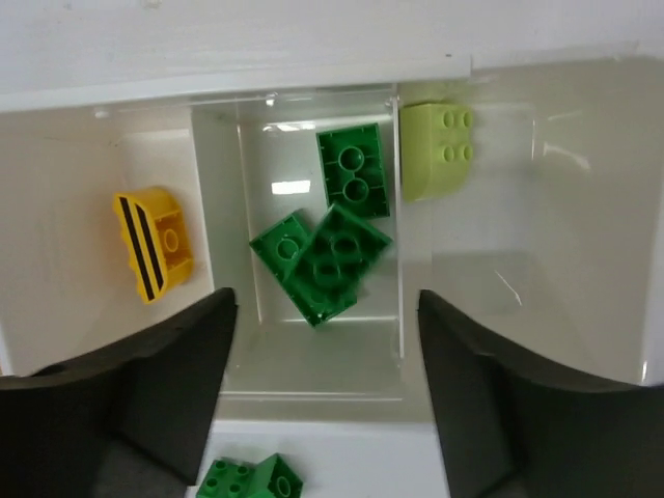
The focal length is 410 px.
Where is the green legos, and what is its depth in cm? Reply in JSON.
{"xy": [330, 254], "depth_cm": 21.5}
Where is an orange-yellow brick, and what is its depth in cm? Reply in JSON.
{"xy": [154, 242], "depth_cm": 21.8}
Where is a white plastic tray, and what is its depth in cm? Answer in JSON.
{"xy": [540, 260], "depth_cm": 23.5}
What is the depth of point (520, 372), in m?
0.074
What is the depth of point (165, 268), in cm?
22.1
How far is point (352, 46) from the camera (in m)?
0.220
